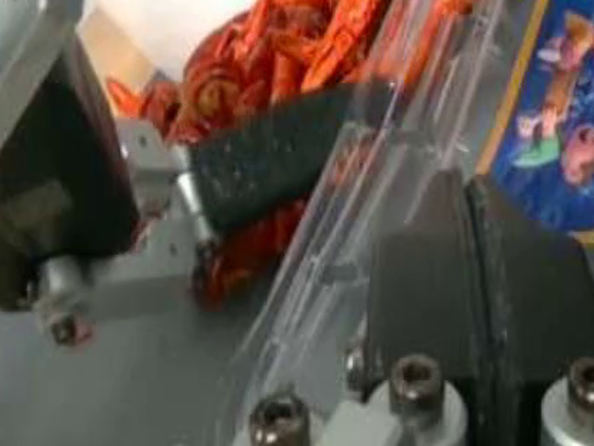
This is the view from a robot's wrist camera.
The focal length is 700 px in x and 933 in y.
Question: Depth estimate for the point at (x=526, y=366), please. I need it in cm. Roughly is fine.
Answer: 9

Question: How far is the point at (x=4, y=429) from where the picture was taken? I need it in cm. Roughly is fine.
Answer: 32

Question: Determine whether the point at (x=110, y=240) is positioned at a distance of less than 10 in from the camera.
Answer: Yes

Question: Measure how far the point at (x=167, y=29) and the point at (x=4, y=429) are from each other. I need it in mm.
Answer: 160

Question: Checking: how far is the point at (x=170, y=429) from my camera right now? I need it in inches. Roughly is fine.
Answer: 9

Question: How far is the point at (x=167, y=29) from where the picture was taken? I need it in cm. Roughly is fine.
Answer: 37

